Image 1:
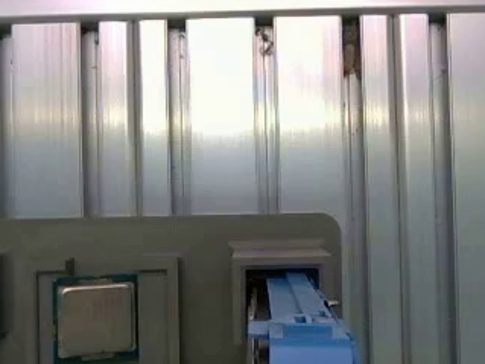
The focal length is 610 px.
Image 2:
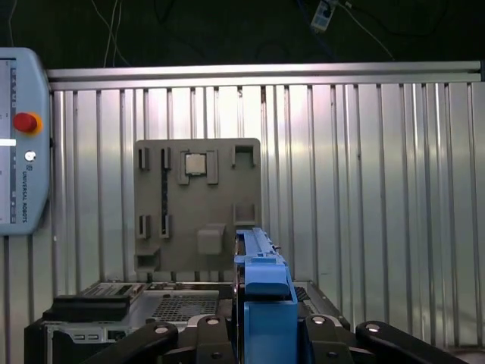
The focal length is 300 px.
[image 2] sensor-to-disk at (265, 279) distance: 12.3 cm.
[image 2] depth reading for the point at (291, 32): 134.4 cm.
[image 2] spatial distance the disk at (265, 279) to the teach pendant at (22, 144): 50.5 cm.
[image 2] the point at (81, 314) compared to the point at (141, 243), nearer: The point at (81, 314).
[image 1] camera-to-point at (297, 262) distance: 23.0 cm.
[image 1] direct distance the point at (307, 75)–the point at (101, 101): 9.6 cm.
